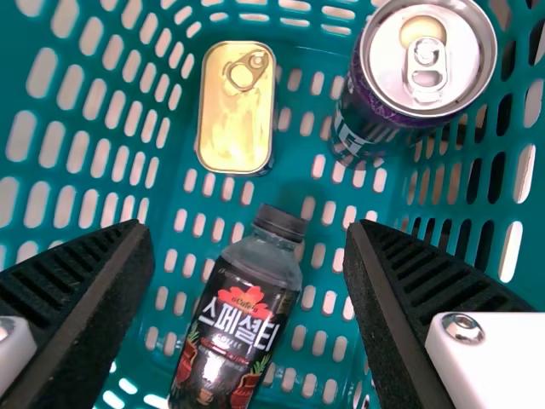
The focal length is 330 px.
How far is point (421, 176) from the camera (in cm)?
23.9
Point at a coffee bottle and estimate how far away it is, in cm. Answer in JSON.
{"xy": [238, 319], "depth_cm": 22.1}
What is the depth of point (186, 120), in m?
0.295
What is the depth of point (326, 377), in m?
0.281
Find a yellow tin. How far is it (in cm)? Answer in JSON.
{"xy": [239, 107], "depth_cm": 24.8}
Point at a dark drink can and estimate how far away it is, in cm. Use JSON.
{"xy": [401, 80], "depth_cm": 14.0}
